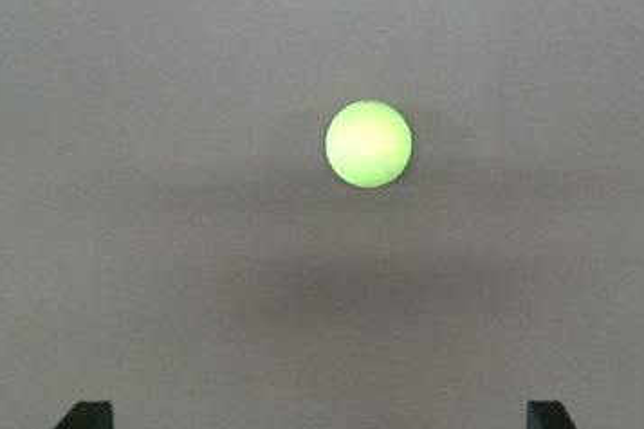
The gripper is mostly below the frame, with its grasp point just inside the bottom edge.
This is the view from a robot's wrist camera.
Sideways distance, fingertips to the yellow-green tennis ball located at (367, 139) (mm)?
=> right 10 mm
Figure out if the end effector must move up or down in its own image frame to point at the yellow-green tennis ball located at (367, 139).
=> up
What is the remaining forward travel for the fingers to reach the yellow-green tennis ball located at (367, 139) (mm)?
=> 356 mm
